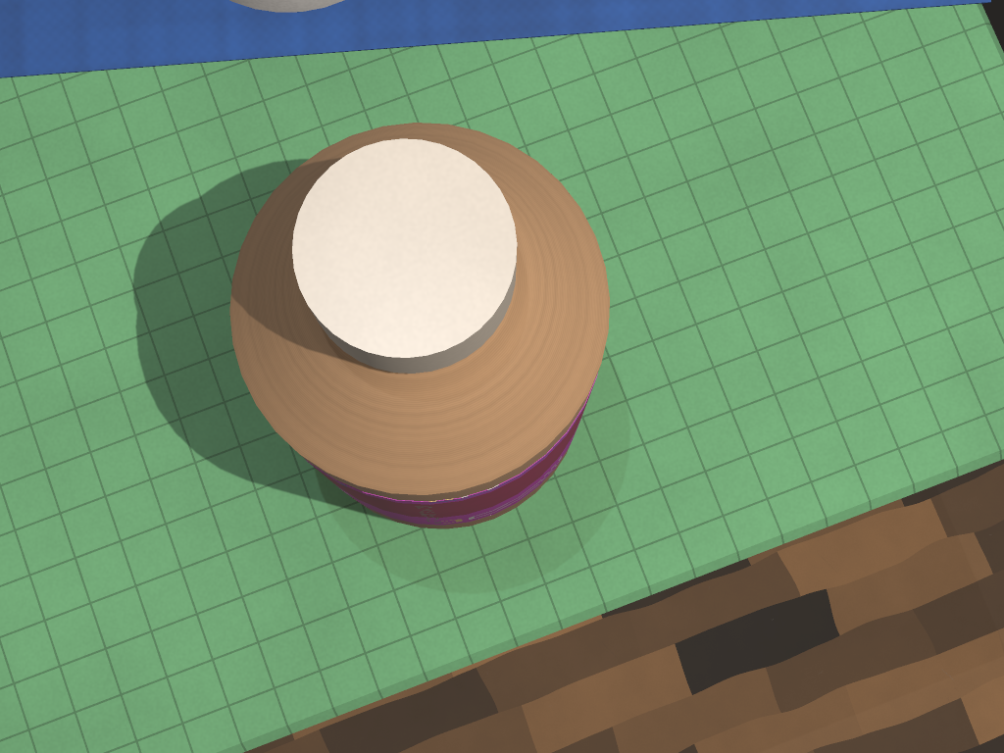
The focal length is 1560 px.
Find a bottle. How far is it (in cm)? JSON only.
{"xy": [423, 321], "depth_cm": 20.6}
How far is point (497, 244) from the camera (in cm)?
20.8
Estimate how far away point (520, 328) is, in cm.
22.6
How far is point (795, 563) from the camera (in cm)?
100.5
